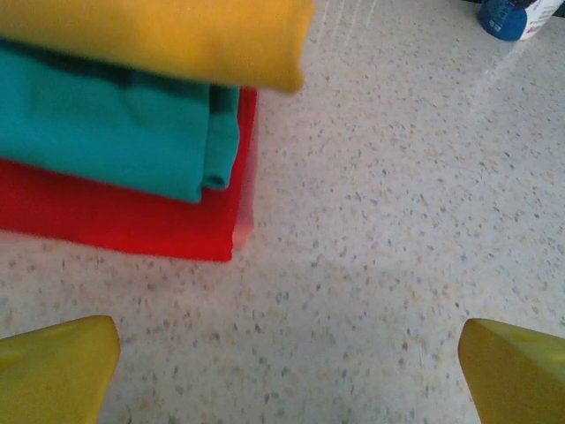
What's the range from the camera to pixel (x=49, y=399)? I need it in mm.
69 mm
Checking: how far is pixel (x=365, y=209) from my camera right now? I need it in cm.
18.8 cm
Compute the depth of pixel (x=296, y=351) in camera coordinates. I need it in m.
0.139 m
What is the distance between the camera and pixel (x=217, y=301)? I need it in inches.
5.8 in
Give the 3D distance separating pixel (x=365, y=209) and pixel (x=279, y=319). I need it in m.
0.079 m
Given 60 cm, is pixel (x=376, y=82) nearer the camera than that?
yep
